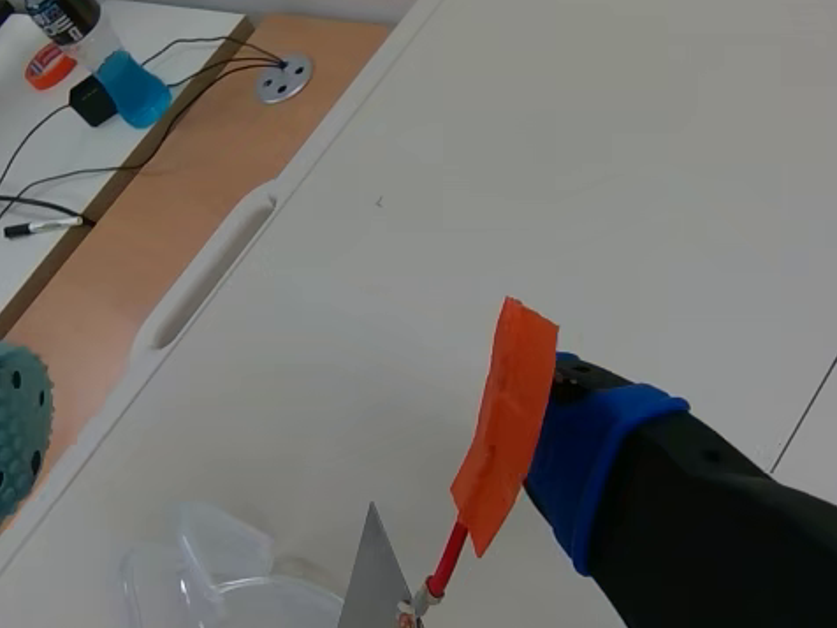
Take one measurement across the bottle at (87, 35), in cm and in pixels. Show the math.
Real span ≈ 6.0 cm
Opposite edges: (69, 52), (108, 17)
Span in pixels = √((108 - 69)² + (52 - 17)²) = 52 px
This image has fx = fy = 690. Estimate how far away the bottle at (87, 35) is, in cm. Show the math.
Distance from the camera = focal length · real span / span in pixels = 690 · 6.0 / 52 = 79.6 cm
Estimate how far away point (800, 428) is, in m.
0.218
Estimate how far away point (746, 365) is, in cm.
23.4
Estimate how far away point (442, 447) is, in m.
0.268
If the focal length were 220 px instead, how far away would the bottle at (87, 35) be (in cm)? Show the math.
Distance from the camera = focal length · real span / span in pixels = 220 · 6.0 / 52 = 25.4 cm
